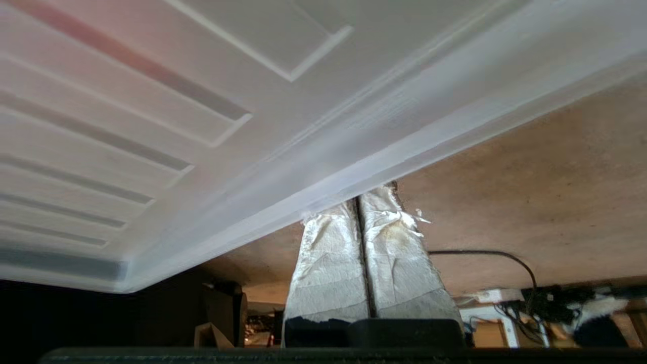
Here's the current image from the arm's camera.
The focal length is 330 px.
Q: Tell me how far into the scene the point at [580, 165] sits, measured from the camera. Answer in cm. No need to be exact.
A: Maybe 26 cm.
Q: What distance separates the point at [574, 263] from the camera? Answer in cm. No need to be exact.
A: Roughly 64 cm.
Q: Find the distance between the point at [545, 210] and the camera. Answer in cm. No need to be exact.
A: The depth is 36 cm.
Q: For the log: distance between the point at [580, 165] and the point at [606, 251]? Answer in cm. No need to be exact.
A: My estimate is 42 cm.
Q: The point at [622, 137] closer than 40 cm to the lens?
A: Yes
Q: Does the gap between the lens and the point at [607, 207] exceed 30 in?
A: No
